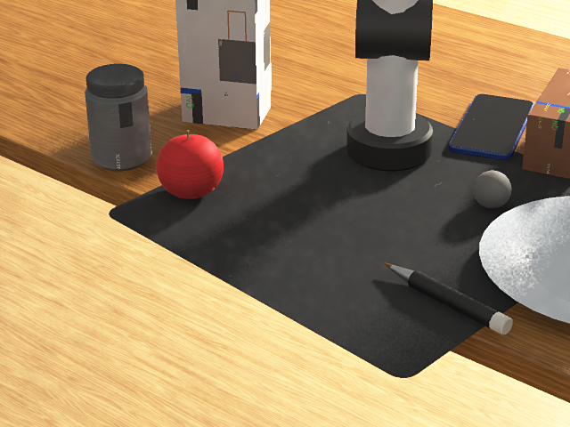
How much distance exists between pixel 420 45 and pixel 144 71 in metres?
0.458

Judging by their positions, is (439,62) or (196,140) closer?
(196,140)

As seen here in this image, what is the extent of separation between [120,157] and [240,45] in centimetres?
19.5

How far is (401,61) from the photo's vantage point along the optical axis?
135.4 cm

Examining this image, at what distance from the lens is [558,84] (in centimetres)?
143.4

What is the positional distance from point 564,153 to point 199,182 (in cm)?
40.7

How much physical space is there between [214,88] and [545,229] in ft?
1.449

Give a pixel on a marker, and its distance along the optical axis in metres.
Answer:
(454, 300), 1.157 metres

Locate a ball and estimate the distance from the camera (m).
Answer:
(492, 189), 1.304 m

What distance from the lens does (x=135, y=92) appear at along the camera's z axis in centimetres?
136.8

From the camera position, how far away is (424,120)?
1.435 meters

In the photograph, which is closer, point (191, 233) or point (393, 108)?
point (191, 233)

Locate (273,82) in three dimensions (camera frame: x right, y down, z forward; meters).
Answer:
(-0.015, -0.172, 1.614)

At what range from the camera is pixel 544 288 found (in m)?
1.190

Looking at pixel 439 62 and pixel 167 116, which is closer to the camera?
pixel 167 116

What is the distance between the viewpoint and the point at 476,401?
2156 mm

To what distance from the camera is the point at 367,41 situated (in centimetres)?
133.5

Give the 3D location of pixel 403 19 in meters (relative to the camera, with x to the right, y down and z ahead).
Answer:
(0.127, -0.209, 1.324)

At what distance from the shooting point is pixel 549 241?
1.264 metres
